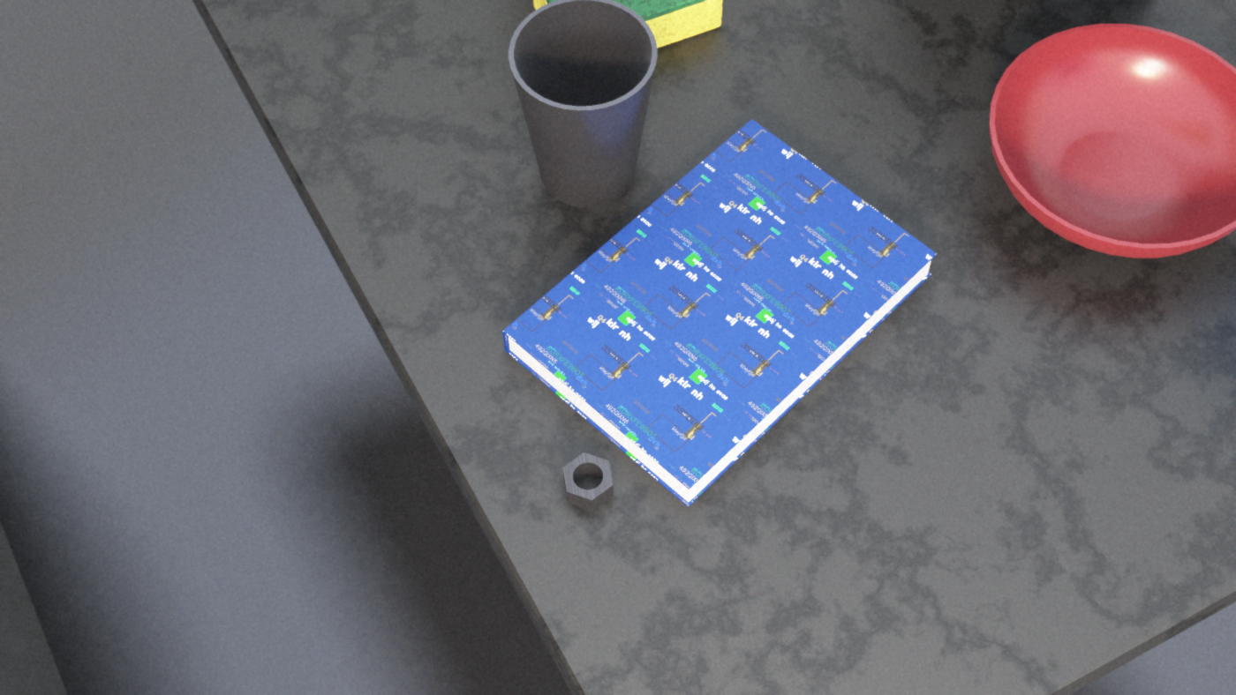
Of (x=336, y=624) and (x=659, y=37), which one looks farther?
(x=336, y=624)

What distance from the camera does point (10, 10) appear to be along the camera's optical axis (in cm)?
215.4

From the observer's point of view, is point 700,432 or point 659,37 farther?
point 659,37

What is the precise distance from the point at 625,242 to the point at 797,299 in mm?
107

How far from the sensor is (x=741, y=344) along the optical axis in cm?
96.3

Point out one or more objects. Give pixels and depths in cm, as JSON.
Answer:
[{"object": "book", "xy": [718, 309], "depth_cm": 97.6}, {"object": "cup", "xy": [584, 72], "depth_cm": 102.7}]

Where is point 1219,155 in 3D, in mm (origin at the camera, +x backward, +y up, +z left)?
(-1038, 117, -365)

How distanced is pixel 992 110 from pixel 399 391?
982 mm

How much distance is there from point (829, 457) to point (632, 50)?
0.860 feet

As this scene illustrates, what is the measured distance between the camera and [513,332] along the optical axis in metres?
0.969

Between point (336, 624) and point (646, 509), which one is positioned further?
point (336, 624)

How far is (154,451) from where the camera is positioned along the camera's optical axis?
182.7 centimetres

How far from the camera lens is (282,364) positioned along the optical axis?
1881 millimetres

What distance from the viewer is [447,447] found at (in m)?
0.957

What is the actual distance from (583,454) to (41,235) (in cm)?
123.7

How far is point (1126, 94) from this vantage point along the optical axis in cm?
106.7

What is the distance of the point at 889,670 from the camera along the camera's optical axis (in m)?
0.886

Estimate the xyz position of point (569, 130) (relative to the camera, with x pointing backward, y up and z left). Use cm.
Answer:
(-96.1, 12.2, 2.8)
